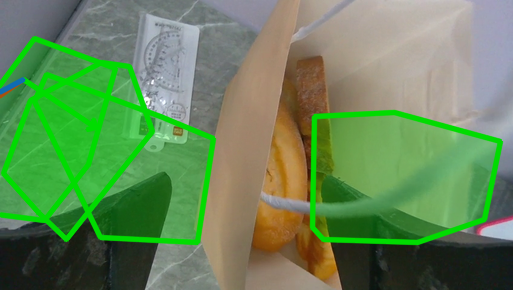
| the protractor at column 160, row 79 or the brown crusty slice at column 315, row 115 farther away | The protractor. |
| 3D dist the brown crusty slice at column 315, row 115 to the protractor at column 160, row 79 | 24.1cm. |
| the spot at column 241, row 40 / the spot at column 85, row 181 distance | 29.5cm. |
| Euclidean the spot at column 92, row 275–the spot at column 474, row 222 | 65.2cm. |
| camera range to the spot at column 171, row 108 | 35.7cm. |
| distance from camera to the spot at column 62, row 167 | 31.7cm. |
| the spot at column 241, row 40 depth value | 40.4cm. |
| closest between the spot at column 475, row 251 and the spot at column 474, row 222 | The spot at column 475, row 251. |
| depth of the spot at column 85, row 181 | 32.2cm. |
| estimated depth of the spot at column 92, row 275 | 7.6cm. |
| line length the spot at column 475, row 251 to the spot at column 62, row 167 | 38.7cm. |
